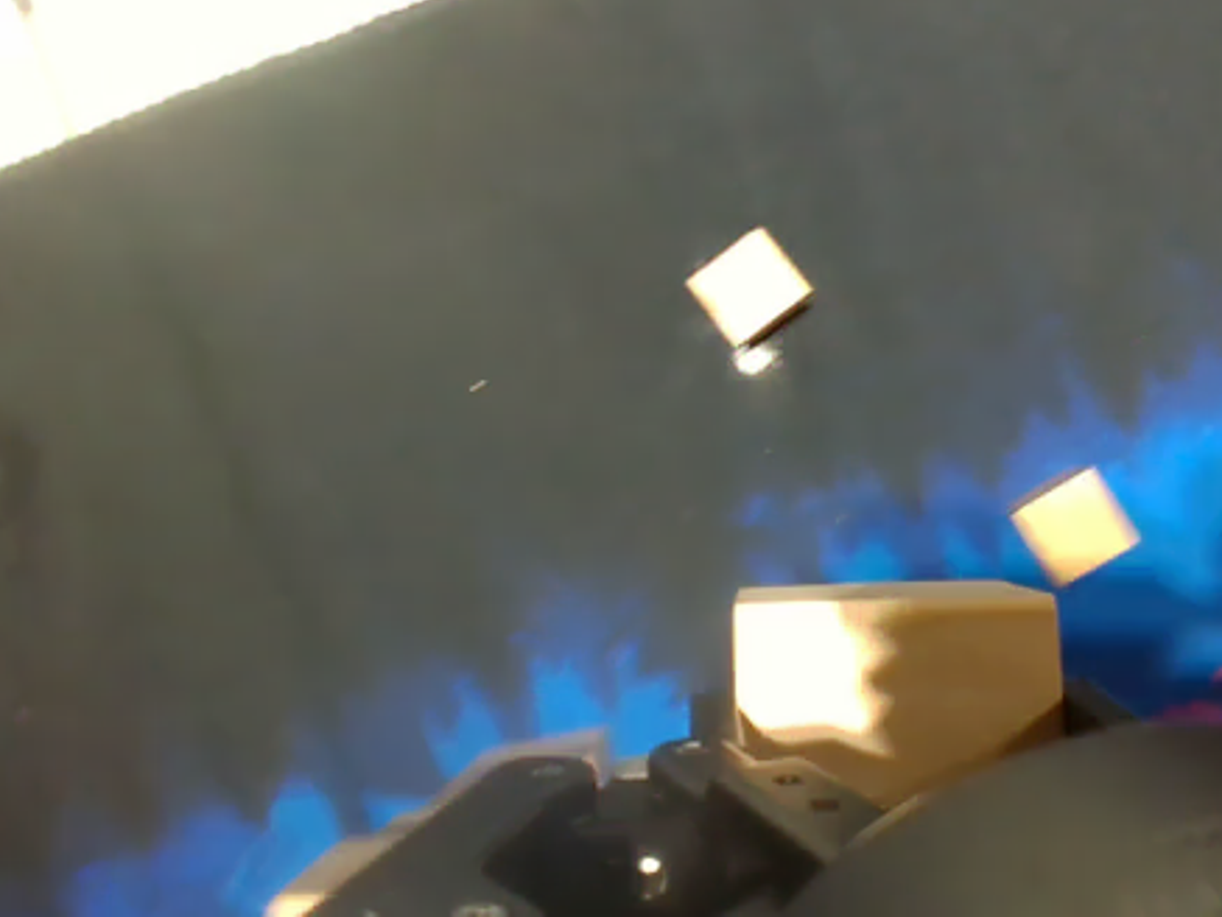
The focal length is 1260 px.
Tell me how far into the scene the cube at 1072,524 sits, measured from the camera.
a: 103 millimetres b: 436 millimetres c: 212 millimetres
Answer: b
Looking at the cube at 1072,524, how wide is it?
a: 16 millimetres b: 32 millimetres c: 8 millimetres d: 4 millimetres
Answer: b
